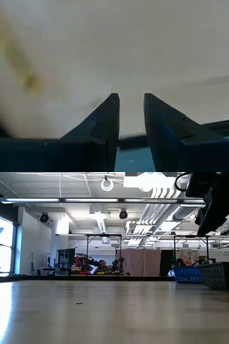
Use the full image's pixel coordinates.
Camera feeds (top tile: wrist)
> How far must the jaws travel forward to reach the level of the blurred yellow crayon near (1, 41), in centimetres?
approximately 5.2 centimetres
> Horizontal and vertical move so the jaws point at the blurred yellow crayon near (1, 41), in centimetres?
left: 10.4 centimetres / up: 2.7 centimetres
